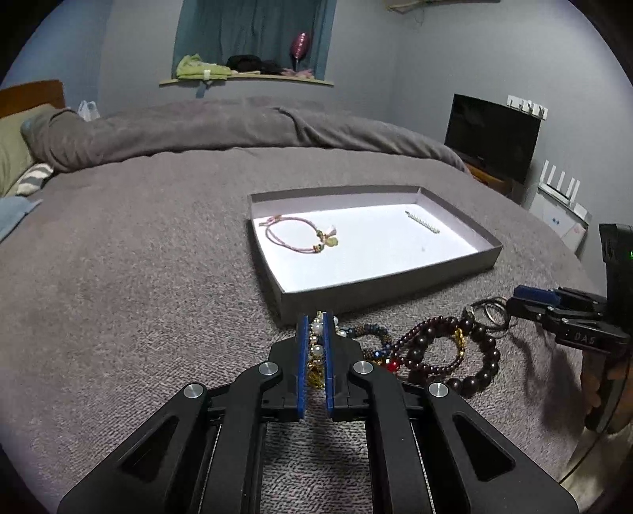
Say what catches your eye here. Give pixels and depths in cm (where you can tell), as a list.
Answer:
- TV (492, 137): 111.4 cm
- wall shelf (245, 75): 162.8 cm
- grey blanket (139, 277): 19.9 cm
- pink cord bracelet (297, 235)
- small pearl clip (422, 222): 34.3 cm
- grey tray (389, 285): 19.1 cm

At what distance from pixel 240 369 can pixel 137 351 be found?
84 mm

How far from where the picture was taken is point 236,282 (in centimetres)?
21.6

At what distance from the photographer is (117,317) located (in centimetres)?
15.5

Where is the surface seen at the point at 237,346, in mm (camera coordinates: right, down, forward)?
(-57, 62, 161)

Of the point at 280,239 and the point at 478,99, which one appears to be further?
the point at 478,99

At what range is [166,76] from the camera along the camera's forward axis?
1.327 metres

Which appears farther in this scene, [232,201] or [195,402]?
[232,201]

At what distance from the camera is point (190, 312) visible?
179 millimetres

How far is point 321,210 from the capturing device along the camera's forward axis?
0.344 metres

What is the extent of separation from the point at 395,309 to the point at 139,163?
69.4 centimetres

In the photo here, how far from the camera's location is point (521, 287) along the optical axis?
19.3cm

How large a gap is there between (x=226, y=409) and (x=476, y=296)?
0.259 meters

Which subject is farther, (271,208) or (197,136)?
(197,136)

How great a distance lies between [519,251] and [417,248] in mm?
235

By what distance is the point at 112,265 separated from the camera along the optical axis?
0.203 metres

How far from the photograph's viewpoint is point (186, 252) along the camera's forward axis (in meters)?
0.240

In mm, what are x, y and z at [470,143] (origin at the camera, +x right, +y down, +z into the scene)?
(1063, -812, 1294)
